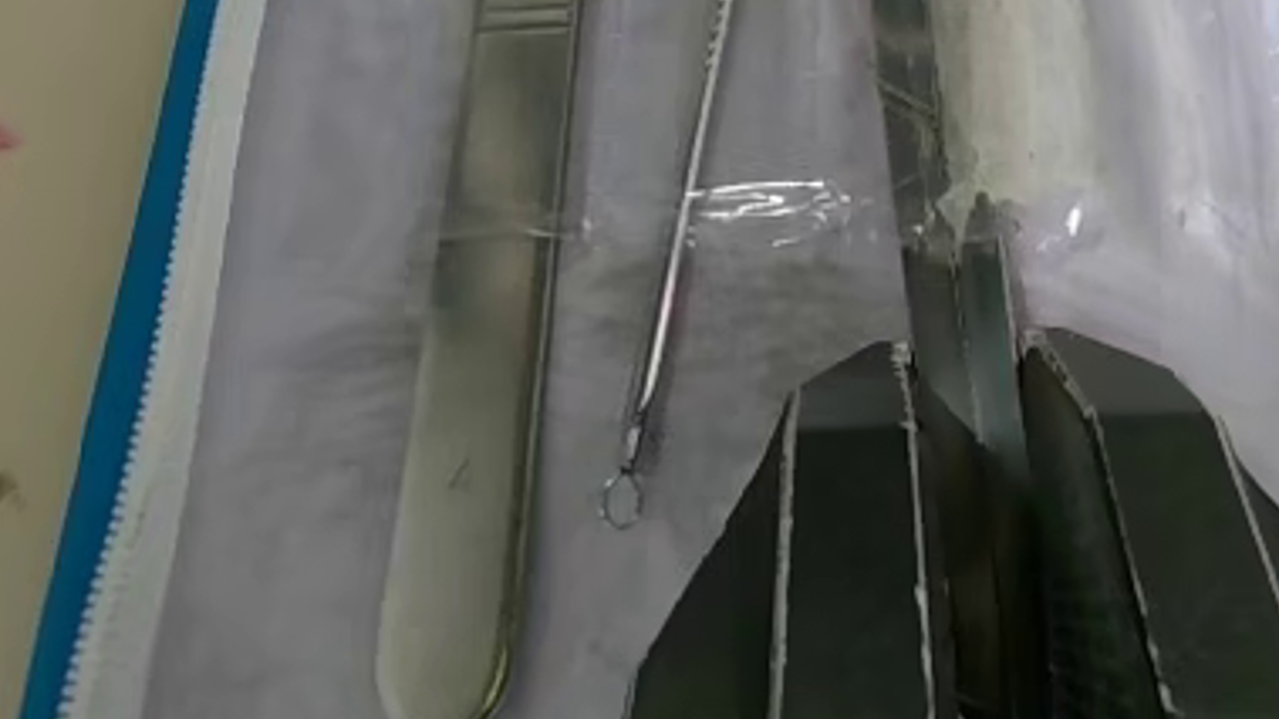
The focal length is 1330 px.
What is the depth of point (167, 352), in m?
0.117
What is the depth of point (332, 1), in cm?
12.6
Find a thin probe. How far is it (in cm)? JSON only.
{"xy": [723, 5], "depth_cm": 12.5}
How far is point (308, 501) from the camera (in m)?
0.113
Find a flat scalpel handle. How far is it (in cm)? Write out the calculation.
Location: (504, 140)
Endpoints: (458, 125), (568, 137)
Size in pixels = sqrt((568 - 458)**2 + (137 - 125)**2) = 111 px
Physical size ~ 1.1 cm
Distance = focal length * physical size / size in pixels = 1330 * 1.1 / 111 = 13.2 cm
